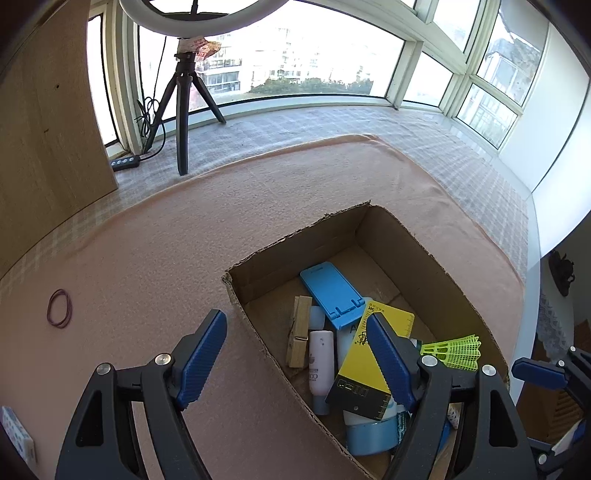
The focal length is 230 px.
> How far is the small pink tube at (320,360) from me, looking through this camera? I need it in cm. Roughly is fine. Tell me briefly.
The estimated depth of the small pink tube at (320,360) from the camera is 16 centimeters.
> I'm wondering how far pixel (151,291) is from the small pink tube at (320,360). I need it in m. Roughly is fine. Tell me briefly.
As the crow flies, the small pink tube at (320,360) to pixel (151,291) is 0.18 meters.
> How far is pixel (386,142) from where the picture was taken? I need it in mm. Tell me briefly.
Pixel (386,142) sits 450 millimeters from the camera.
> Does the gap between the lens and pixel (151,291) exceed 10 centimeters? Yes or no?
yes
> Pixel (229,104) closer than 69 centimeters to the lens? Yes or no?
yes
